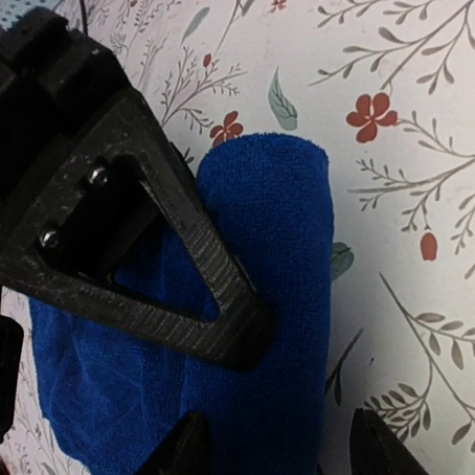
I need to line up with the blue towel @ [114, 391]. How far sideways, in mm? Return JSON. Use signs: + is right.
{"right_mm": -76}
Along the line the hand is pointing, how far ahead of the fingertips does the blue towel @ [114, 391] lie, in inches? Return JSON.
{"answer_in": 1.5}
